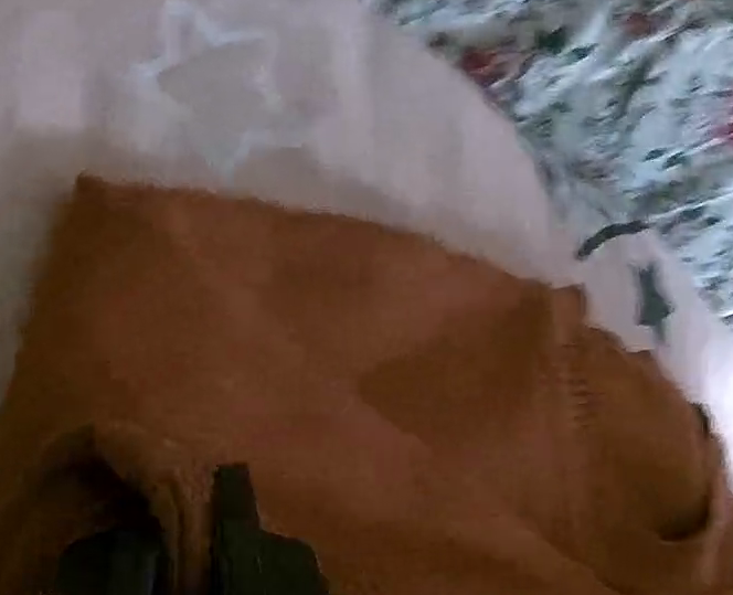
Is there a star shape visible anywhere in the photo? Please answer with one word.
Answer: Yes
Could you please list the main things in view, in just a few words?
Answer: Brown-orange fabric, pale star-patterned fabric, multicoloured patterned surface, dark gripper fingers
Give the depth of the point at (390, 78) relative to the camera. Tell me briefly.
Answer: I'd estimate 0.252 m.
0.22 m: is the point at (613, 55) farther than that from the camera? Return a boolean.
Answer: True
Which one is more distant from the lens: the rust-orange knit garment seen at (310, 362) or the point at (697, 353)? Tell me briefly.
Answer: My answer is the point at (697, 353).
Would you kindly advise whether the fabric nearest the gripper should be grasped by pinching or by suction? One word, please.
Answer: Pinching
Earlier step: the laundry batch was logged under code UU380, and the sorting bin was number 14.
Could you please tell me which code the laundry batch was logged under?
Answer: The laundry batch was logged under code UU380.
